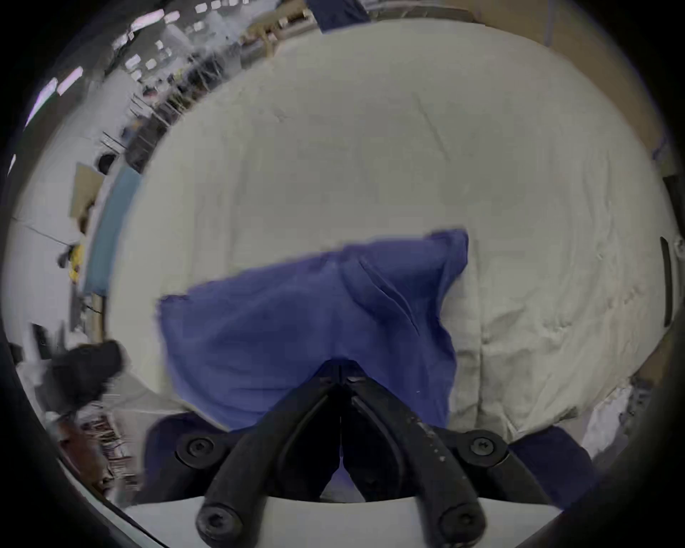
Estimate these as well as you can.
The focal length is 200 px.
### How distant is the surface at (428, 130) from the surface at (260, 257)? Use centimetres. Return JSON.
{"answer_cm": 21.3}

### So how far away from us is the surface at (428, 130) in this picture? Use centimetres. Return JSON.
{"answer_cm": 16.1}

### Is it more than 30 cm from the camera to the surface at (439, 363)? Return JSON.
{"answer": false}

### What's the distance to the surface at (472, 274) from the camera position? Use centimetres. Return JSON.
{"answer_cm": 12.5}

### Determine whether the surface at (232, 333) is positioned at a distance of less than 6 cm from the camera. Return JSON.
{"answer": false}

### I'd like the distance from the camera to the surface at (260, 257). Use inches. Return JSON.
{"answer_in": 7.0}

